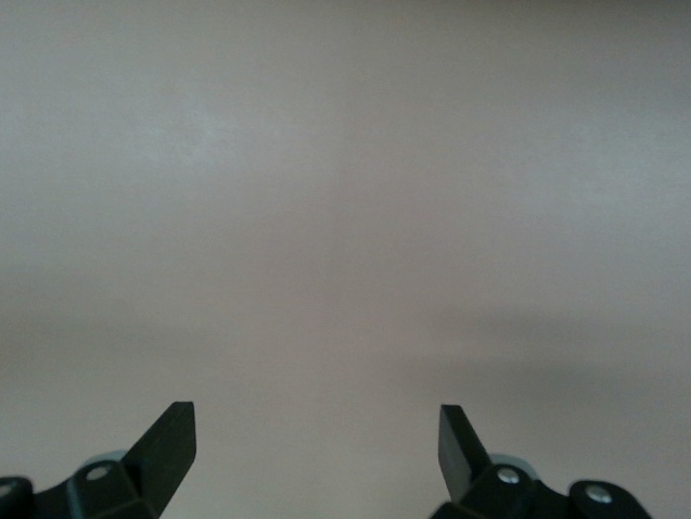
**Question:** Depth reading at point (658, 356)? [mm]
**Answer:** 522

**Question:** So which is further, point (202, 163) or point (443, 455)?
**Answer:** point (202, 163)

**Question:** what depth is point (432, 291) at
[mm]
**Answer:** 529

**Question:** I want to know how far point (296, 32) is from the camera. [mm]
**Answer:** 498

